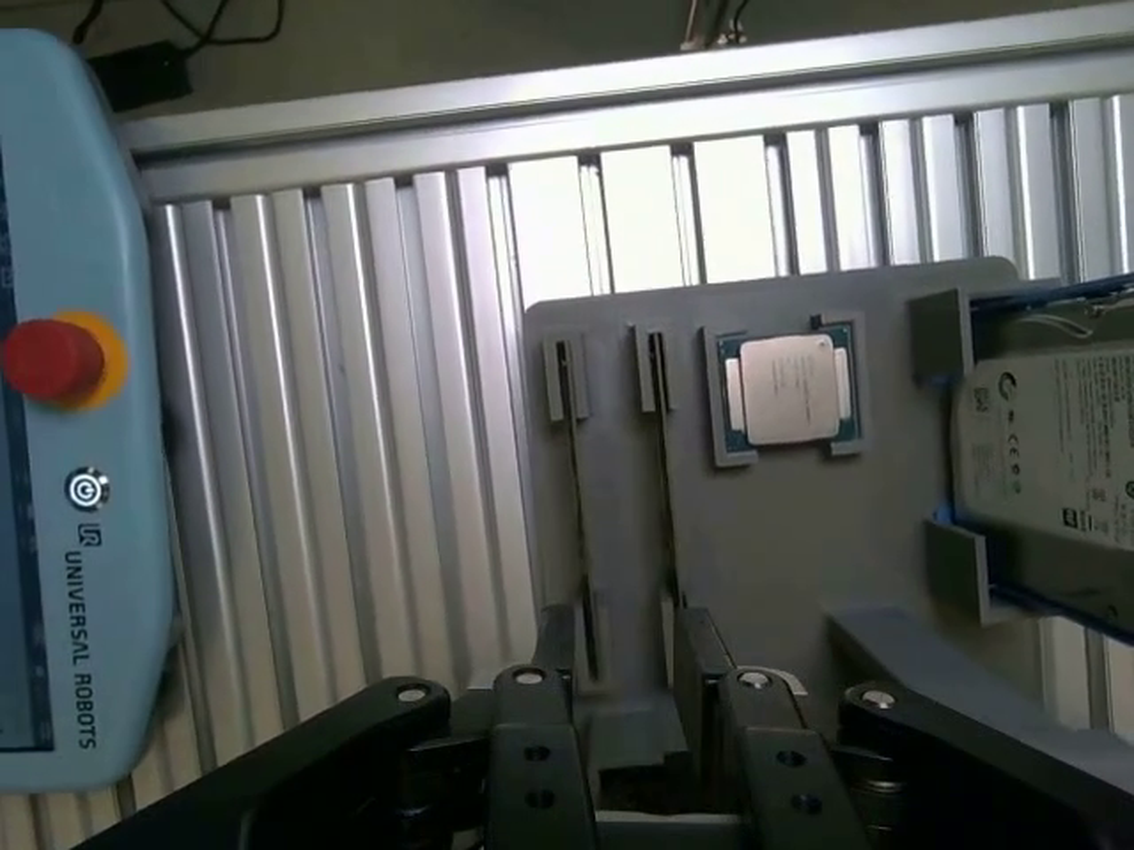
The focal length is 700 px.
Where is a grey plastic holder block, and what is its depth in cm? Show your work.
Pixel: (776, 539)
Edge pixels: (530, 505), (946, 480)
Apparent size = √((946 - 530)² + (505 - 480)²) = 417 px
Actual size ≈ 17.7 cm
Distance from the camera = focal length × actual size / apparent size = 700 × 17.7 / 417 = 29.7 cm
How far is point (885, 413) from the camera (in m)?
0.293
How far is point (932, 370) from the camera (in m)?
0.276
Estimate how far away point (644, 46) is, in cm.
110.6
